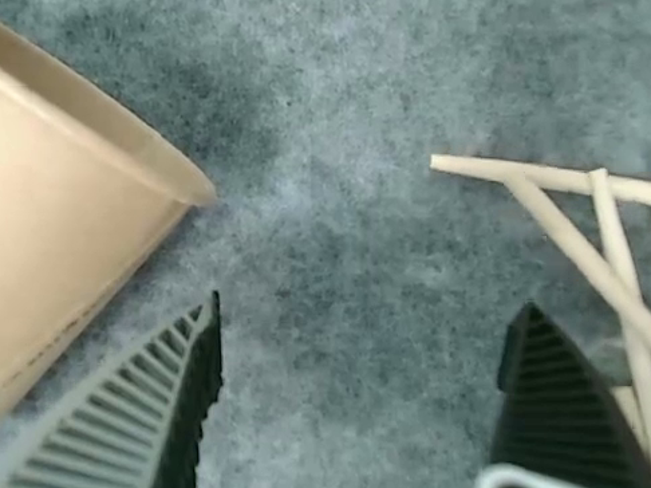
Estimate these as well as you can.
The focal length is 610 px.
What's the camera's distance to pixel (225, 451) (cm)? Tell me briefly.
From where the picture was taken, pixel (225, 451) is about 15.3 cm away.
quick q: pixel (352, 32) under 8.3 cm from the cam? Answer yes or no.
no
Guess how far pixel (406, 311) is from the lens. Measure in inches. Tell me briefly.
The camera is separated from pixel (406, 311) by 6.2 in.
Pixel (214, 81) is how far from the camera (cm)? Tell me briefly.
The camera sees pixel (214, 81) at a depth of 16.6 cm.
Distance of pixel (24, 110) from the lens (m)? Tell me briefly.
From where the picture was taken, pixel (24, 110) is about 0.082 m away.
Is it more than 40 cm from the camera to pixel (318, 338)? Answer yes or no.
no
